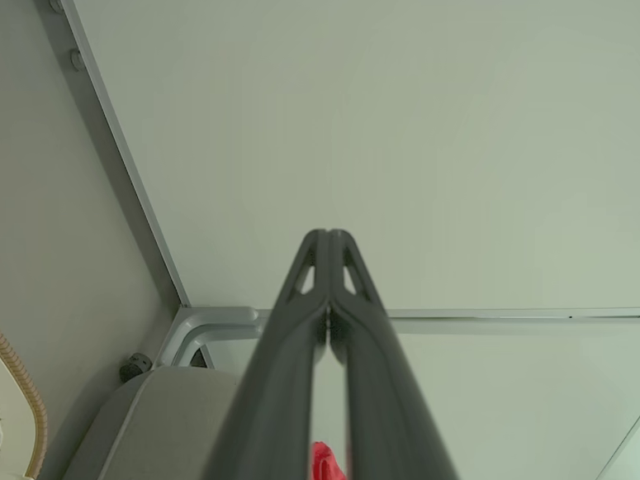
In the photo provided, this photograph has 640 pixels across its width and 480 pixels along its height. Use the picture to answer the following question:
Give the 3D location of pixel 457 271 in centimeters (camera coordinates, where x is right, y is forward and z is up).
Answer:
(28.3, 82.5, -6.4)

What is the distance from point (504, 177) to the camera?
70.2 cm

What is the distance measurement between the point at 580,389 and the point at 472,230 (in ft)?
1.725

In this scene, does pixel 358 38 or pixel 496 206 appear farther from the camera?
pixel 496 206

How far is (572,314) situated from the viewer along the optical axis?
83.8 centimetres

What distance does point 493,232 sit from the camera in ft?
2.508

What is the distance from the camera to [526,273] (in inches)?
31.67

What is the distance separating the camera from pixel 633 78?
0.591m

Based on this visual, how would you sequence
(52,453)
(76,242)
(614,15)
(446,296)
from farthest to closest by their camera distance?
(446,296) > (76,242) > (52,453) > (614,15)

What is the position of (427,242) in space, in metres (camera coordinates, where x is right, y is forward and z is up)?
(0.214, 0.795, -0.004)

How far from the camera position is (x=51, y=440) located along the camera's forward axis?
2.038 feet

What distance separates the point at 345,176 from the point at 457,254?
0.276 m

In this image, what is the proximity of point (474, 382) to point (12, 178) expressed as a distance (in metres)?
1.012

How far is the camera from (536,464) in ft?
3.632

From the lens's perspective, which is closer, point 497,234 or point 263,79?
point 263,79

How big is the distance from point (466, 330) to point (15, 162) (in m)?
0.893

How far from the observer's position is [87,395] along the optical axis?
0.716m

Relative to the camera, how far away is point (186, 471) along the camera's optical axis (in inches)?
23.67

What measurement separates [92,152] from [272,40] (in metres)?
0.438

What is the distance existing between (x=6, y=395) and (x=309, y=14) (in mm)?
638

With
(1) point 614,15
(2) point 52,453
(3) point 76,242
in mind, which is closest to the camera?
(1) point 614,15

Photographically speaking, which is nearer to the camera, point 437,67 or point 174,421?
point 437,67

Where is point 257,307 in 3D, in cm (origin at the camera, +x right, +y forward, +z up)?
(-14.3, 92.2, -15.5)
